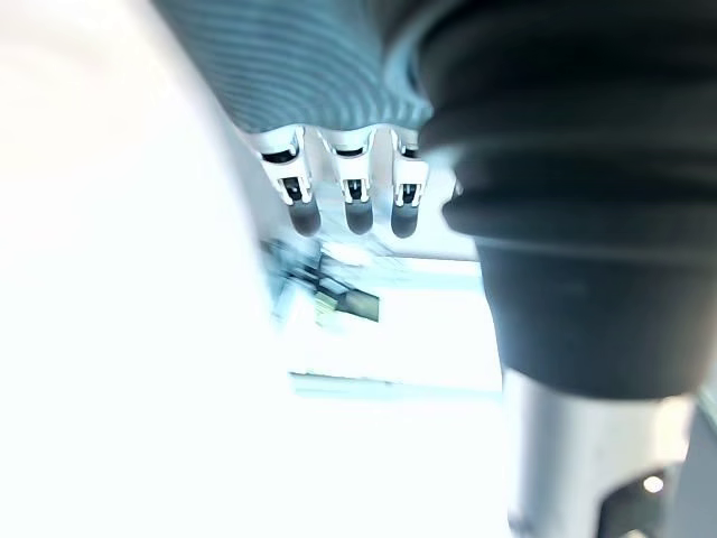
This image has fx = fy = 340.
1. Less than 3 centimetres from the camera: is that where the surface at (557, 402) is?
nope
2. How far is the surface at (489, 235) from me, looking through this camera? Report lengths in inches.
2.7
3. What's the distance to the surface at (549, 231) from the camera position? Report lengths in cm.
6.2
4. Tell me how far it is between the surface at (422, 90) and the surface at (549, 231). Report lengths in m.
0.041
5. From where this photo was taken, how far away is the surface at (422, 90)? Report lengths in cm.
7.5
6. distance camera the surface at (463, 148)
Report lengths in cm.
6.6
